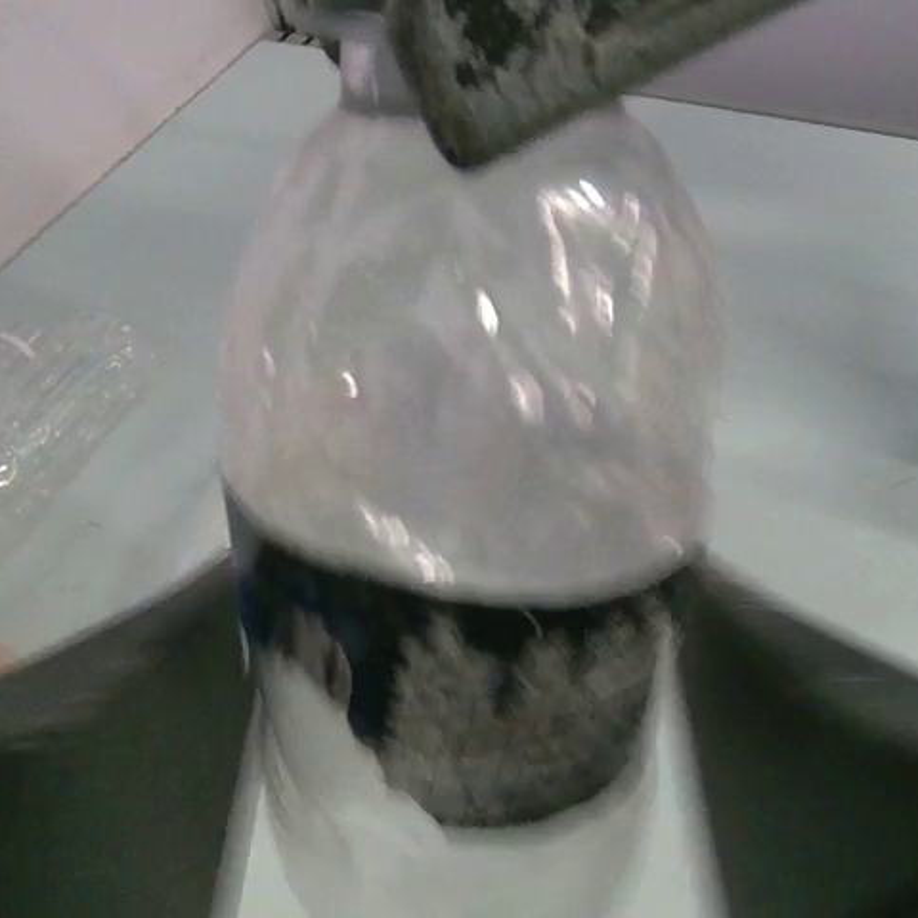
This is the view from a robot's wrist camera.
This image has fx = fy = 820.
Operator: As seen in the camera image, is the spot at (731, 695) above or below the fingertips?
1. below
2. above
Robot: 1. below
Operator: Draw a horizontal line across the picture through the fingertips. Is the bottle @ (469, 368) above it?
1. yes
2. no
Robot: 1. yes
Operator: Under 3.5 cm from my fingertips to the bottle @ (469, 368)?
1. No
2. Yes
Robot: 1. No
